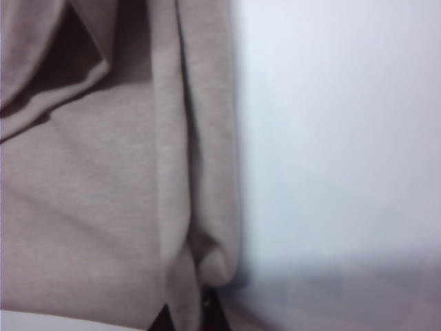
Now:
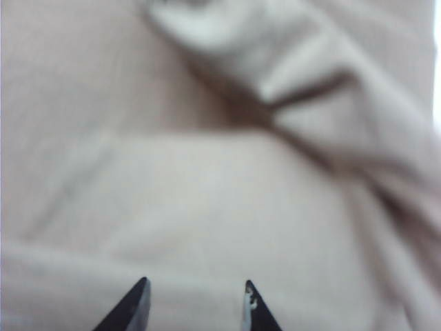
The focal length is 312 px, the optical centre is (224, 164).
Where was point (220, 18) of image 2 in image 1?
out of view
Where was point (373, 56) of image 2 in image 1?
out of view
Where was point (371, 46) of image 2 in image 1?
out of view
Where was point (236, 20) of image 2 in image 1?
out of view
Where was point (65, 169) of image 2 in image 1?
out of view
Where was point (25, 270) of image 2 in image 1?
out of view
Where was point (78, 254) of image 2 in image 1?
out of view
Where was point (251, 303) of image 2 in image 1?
on the gripper
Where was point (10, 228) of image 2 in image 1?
out of view
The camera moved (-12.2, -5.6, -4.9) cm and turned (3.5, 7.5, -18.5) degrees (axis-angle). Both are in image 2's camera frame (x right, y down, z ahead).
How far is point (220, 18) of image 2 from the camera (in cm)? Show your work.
Match in image 1: out of view, so can't triangulate
Depth by eye ≈ 18.9 cm
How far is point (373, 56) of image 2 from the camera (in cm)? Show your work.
Match in image 1: out of view, so can't triangulate
Depth by eye ≈ 16.3 cm
